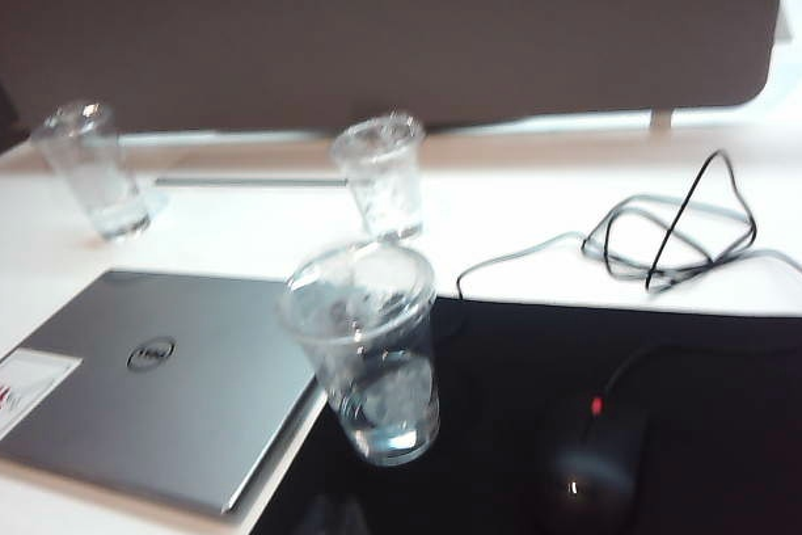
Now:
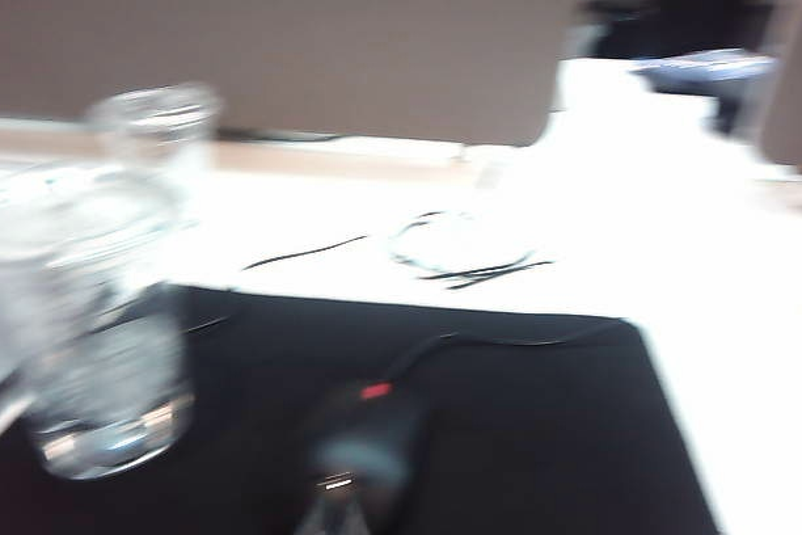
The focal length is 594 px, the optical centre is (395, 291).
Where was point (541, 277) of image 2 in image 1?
[757, 269]
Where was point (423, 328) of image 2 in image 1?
[635, 333]
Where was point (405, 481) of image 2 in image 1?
[633, 491]
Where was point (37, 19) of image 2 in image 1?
[261, 50]
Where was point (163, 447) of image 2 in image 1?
[428, 446]
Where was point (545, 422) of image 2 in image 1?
[764, 432]
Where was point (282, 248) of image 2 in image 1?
[494, 249]
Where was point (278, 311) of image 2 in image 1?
[498, 318]
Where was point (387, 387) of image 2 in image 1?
[608, 401]
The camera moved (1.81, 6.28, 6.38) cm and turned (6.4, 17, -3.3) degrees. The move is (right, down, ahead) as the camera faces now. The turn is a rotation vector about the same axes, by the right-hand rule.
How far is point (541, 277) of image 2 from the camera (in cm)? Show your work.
Same point in image 1: (757, 269)
Lens distortion: small
Without the rotation = (757, 269) rotated by (-6.4, -17, 3.3) degrees = (547, 348)
Parallax in y = 348 − 277 = 71 px
Pixels from centre = 348 − 291 = 57 px
Depth = (focal length × move down − pixels from centre × move ahead) / parallax = (594 × 6.28 − 57 × 6.38) / 71 = (3730.32 − 363.66) / 71 = 3366.66 / 71 = 47.4 cm
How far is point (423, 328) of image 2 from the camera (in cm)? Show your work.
Same point in image 1: (635, 333)
Lens distortion: small
Without the rotation = (635, 333) rotated by (-6.4, -17, 3.3) degrees = (444, 404)
Parallax in y = 404 − 328 = 76 px
Pixels from centre = 404 − 291 = 113 px
Depth = (focal length × move down − pixels from centre × move ahead) / parallax = (594 × 6.28 − 113 × 6.38) / 76 = (3730.32 − 720.94) / 76 = 3009.38 / 76 = 39.6 cm
